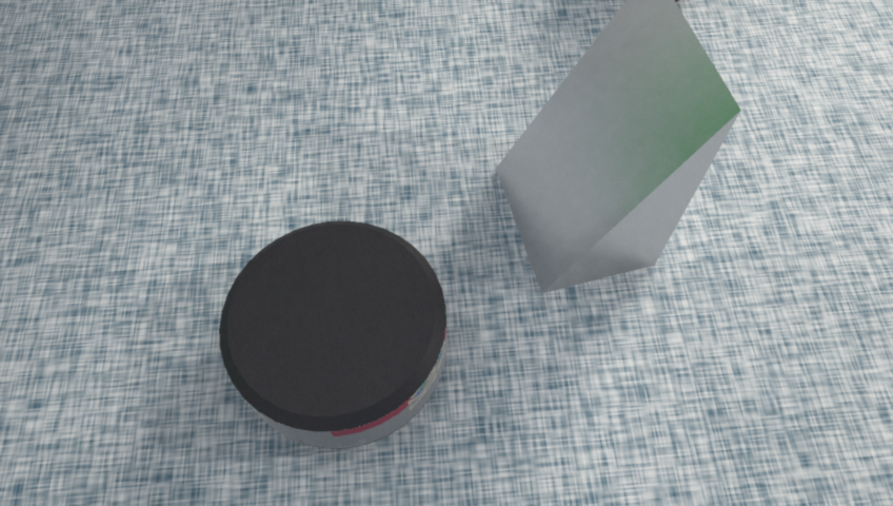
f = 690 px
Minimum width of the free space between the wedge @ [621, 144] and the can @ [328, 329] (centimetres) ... 4
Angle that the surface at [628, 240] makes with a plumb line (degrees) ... 0
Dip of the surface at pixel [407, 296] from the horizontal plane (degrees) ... 0
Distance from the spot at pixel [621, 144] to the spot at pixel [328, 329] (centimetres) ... 13
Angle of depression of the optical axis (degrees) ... 61
